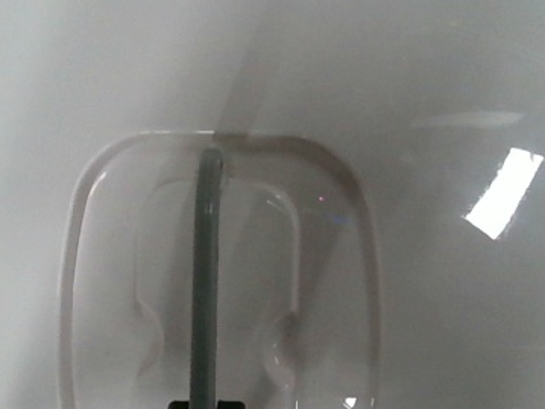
1. How far away does the point at (0, 315) sit from the point where this was shot?
20.6 cm
2. the depth at the point at (149, 353)?
20.4 cm
3. Estimate the camera's range to the point at (28, 385).
20.6 cm
4. Compute the norm of the vector from the point at (126, 262) to the point at (102, 230).
1.5 cm
5. What's the camera's distance to the point at (307, 338)?
21.0 cm
6. camera to the point at (126, 262) distance pls
20.6 cm
